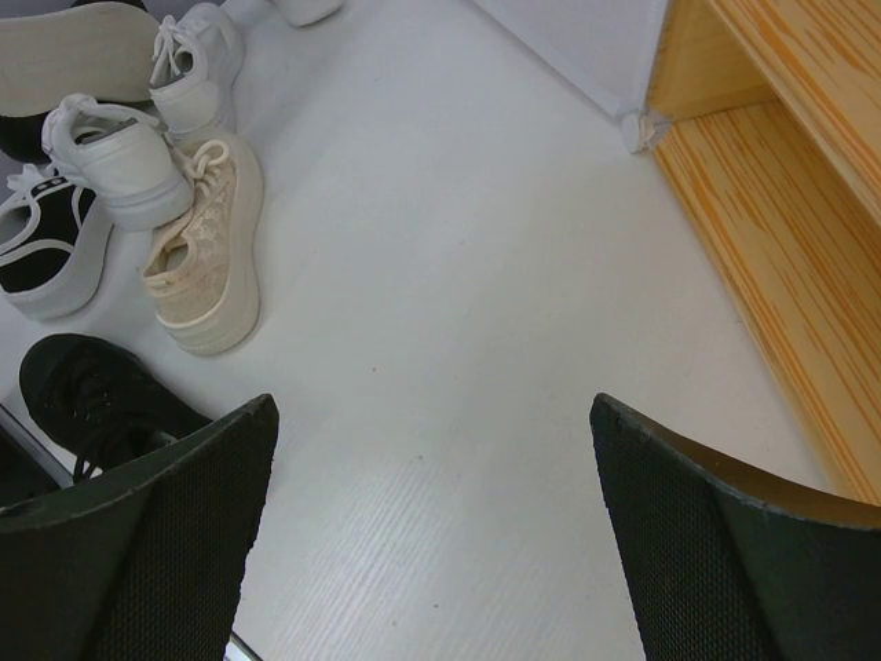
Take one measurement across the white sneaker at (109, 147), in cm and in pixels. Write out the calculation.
Real size ≈ 14.1 cm
Endpoints: (61, 103), (182, 213)
Size in pixels = √((182 - 61)² + (213 - 103)²) = 164 px
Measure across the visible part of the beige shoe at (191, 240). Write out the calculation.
Real size ≈ 8.3 cm
Endpoints: (153, 239), (252, 243)
Size in pixels = √((252 - 153)² + (243 - 239)²) = 99 px
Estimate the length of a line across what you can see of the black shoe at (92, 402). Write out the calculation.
Real size ≈ 9.0 cm
Endpoints: (48, 434), (143, 368)
Size in pixels = √((143 - 48)² + (434 - 368)²) = 116 px
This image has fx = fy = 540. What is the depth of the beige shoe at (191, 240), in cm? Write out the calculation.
Depth = focal length · real size / size in pixels = 540 · 8.3 / 99 = 45.3 cm
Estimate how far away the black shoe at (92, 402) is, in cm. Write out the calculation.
Depth = focal length · real size / size in pixels = 540 · 9.0 / 116 = 41.9 cm
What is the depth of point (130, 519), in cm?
7.9
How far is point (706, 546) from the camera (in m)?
0.085
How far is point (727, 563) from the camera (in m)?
0.079
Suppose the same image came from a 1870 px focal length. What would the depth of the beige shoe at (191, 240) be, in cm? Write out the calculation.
Depth = focal length · real size / size in pixels = 1870 · 8.3 / 99 = 156.8 cm
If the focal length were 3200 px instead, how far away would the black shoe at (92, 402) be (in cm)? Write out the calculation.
Depth = focal length · real size / size in pixels = 3200 · 9.0 / 116 = 248.3 cm
